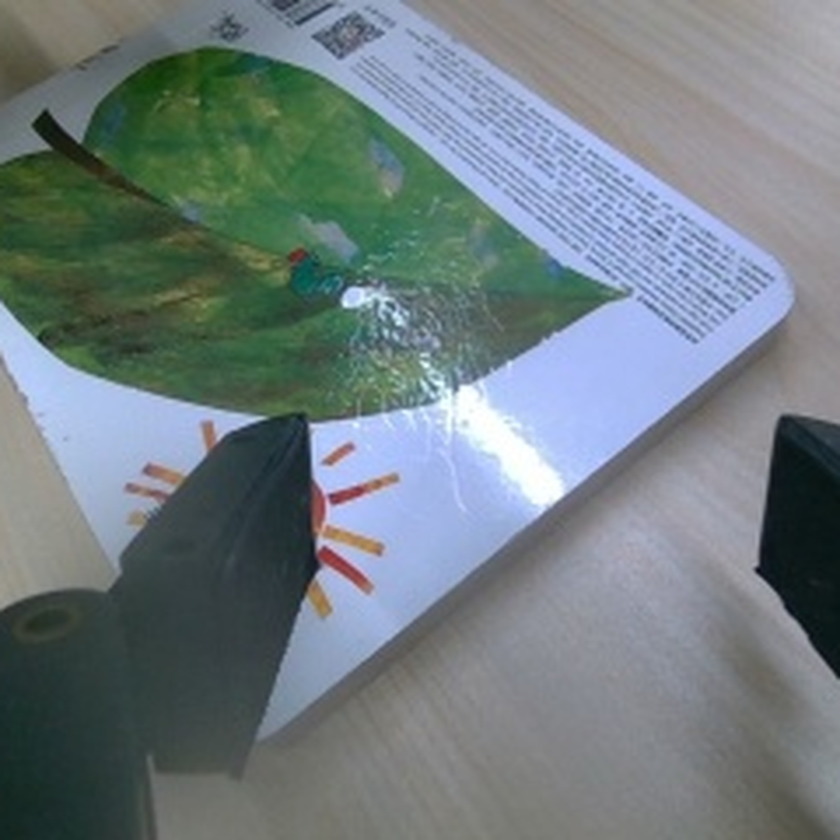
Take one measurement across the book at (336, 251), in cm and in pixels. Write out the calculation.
True size ≈ 12.6 cm
Edge pixels: (60, 471), (531, 96)
Apparent size = √((531 - 60)² + (471 - 96)²) = 602 px
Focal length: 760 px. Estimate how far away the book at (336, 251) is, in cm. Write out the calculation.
Depth = focal length × true size / apparent size = 760 × 12.6 / 602 = 15.9 cm
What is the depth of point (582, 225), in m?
0.15
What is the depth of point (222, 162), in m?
0.17
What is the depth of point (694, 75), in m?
0.19
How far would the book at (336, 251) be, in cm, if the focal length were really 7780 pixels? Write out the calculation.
Depth = focal length × true size / apparent size = 7780 × 12.6 / 602 = 162.8 cm
